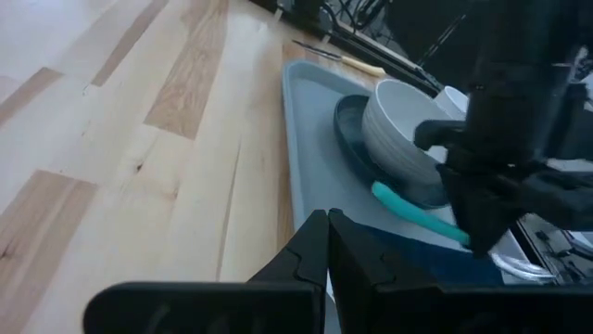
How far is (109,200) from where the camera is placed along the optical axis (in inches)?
8.13

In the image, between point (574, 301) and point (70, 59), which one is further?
point (70, 59)

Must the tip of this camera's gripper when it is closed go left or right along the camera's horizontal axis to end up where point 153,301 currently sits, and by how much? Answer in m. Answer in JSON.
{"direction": "left", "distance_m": 0.028}

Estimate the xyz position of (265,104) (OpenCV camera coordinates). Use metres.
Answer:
(-0.039, -0.079, 0.372)

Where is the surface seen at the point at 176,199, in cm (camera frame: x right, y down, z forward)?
(-9.3, 2.4, 23.2)

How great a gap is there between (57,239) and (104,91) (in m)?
0.144

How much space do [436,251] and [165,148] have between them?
0.983ft

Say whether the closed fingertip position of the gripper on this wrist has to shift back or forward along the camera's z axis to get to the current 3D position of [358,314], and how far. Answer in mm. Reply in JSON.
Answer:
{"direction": "back", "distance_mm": 40}

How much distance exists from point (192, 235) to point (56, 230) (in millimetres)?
80

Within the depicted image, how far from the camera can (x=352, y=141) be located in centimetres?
38.5

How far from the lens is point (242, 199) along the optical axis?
26.3cm

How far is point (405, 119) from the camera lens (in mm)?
424

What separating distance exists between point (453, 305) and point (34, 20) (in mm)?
388

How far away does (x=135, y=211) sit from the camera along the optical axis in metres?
0.211

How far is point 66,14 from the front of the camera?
30.3 cm

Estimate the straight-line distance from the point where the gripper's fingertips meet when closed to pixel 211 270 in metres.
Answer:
0.134

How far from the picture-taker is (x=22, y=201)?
181 mm

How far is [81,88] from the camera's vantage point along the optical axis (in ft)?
0.834

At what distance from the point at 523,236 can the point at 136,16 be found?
0.618 m

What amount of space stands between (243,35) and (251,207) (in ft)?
1.012

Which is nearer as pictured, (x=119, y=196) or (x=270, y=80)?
(x=119, y=196)

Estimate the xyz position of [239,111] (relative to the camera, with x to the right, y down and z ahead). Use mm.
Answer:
(-65, -63, 338)

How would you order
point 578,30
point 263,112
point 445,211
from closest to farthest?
point 578,30 < point 263,112 < point 445,211

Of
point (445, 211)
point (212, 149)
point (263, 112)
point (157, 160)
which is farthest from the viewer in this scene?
point (445, 211)

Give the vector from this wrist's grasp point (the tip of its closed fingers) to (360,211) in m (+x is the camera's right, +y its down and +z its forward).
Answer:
(0.058, 0.029, 0.217)

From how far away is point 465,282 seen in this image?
0.325 m

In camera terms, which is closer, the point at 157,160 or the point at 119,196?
the point at 119,196
